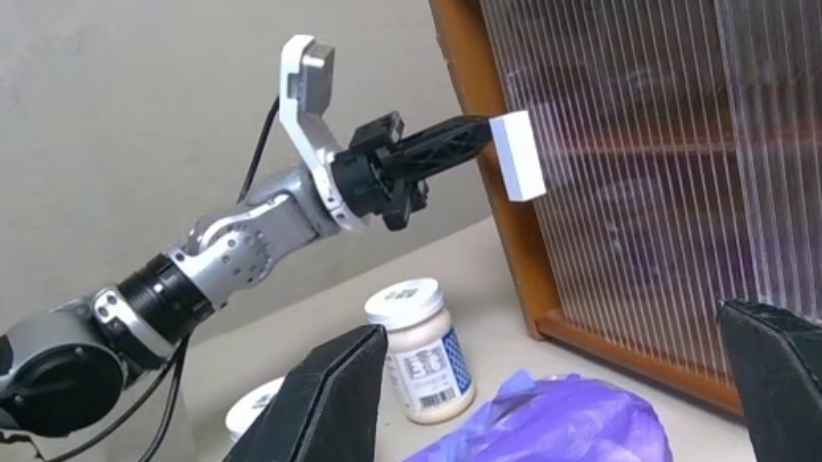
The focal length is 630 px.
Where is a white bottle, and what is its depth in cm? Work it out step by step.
Position in the image: (427, 369)
Opposite edges: (398, 285), (445, 419)
Apparent span = √((445 − 398)² + (419 − 285)²) = 142 px
Real span ≈ 10.4 cm
Depth = focal length × real span ÷ apparent span = 630 × 10.4 ÷ 142 = 46.1 cm
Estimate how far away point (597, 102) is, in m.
0.369
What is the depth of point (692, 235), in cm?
34.5
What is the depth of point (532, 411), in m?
0.321
